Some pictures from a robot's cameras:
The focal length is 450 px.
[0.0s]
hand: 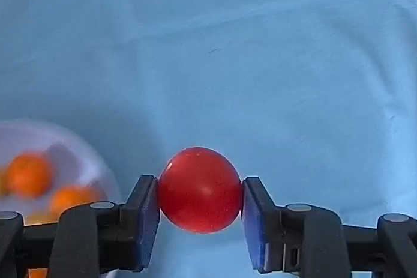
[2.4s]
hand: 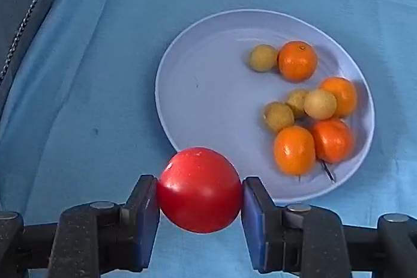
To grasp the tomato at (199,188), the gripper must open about 3 cm.
